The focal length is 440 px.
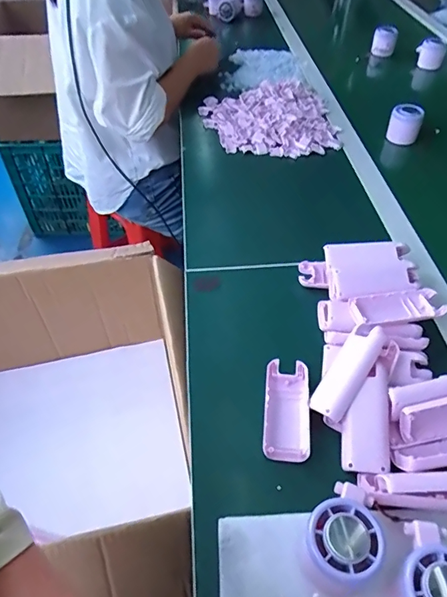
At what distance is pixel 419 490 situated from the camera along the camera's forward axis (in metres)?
0.36

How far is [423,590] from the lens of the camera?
29.6cm

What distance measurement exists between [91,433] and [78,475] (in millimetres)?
75

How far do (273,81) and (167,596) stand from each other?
968 mm

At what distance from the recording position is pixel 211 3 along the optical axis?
136.7 cm

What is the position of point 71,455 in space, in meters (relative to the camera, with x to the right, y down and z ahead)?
(-0.279, 0.288, 0.808)

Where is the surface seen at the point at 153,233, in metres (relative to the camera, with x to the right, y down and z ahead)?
(-0.189, -0.176, 1.192)

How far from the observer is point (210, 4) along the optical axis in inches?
53.72

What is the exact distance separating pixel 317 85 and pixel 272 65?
141 mm

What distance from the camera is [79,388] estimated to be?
2.802ft

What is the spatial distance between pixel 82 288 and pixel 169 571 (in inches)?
19.41

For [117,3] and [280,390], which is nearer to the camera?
[280,390]

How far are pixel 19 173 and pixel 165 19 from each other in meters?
1.13

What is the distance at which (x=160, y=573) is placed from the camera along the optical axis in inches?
17.01

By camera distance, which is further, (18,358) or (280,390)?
(18,358)

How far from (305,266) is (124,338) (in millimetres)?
451

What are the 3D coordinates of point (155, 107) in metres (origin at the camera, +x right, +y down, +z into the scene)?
(-0.134, -0.377, 0.869)

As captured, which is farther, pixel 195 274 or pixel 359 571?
pixel 195 274

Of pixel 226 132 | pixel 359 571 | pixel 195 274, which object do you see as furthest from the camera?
pixel 226 132

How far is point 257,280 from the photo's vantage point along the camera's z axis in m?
0.60

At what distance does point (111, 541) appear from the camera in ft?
1.48

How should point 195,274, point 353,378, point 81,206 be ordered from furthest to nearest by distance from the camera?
point 81,206
point 195,274
point 353,378

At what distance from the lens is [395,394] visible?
417mm
